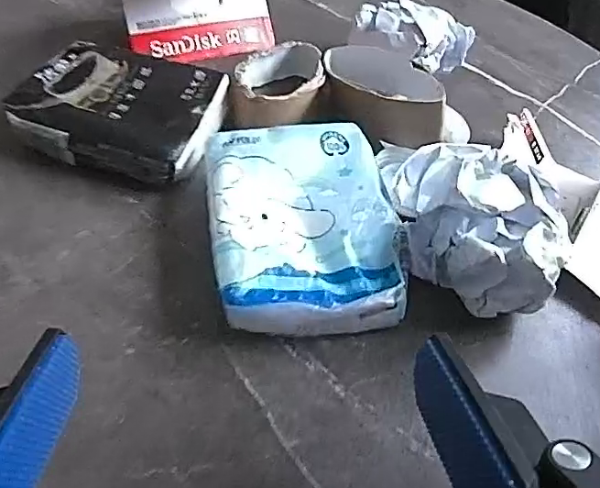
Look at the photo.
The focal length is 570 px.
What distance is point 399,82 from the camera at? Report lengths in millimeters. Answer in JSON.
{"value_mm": 228}
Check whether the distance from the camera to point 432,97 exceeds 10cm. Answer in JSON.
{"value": true}
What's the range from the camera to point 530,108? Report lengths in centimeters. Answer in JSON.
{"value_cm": 28.2}
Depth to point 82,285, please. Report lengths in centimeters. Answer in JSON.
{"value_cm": 15.7}
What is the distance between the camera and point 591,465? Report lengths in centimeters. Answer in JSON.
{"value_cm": 7.2}
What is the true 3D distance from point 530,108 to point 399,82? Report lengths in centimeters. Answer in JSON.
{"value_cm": 10.0}
